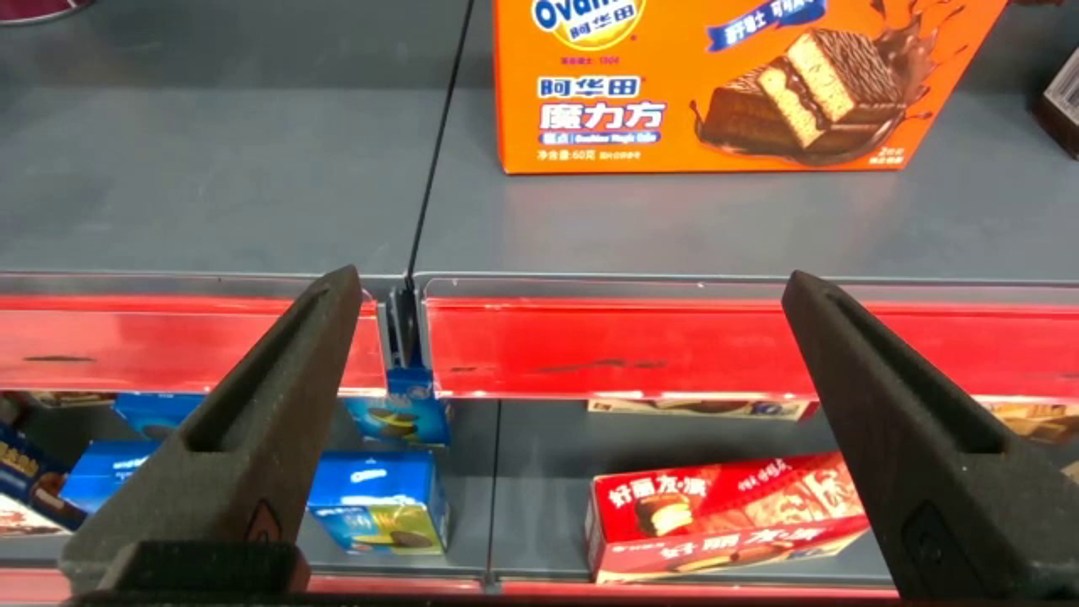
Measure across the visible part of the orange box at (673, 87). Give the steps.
True size ≈ 17.7 cm
Edge pixels: (496, 87), (953, 87)
Apparent size = 953 - 496 = 457 px
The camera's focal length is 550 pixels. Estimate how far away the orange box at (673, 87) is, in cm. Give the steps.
Distance = focal length · true size / apparent size = 550 · 17.7 / 457 = 21.3 cm
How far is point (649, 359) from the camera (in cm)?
21.0
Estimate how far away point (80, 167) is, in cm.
24.9
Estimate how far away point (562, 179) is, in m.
0.240
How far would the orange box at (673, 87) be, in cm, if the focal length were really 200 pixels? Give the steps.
Distance = focal length · true size / apparent size = 200 · 17.7 / 457 = 7.7 cm
